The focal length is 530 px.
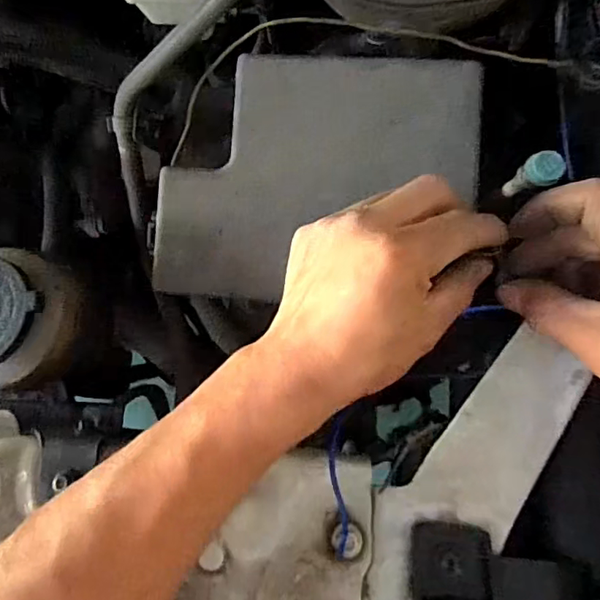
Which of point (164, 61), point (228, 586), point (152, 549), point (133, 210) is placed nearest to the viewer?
point (152, 549)

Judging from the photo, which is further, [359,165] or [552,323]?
[359,165]

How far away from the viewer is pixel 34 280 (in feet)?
1.008

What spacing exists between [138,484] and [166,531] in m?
0.023

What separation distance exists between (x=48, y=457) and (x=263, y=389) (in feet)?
0.471

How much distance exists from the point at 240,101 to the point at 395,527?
0.888 feet

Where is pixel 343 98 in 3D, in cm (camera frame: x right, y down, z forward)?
(2.9, -13.4, 33.4)

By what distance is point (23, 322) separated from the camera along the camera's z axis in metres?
0.301

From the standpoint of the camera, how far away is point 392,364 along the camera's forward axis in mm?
260

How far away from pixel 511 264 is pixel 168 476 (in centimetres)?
20.9

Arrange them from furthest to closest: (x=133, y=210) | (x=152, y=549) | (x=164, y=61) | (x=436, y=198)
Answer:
(x=133, y=210) → (x=164, y=61) → (x=436, y=198) → (x=152, y=549)

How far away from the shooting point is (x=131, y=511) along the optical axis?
0.786 ft

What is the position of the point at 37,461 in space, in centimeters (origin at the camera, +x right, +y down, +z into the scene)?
(-15.2, 9.0, 31.3)

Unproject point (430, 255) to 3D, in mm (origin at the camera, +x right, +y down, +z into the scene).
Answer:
(58, -22, 246)

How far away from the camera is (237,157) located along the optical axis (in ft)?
1.117

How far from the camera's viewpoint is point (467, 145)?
1.092 feet

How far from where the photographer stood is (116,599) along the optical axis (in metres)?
0.233

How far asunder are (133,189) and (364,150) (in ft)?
0.651

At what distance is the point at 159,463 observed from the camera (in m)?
0.249

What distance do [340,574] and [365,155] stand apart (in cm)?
24.0

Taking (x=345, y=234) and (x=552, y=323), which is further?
(x=552, y=323)

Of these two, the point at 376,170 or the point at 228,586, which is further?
the point at 376,170

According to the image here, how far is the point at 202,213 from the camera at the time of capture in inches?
13.66
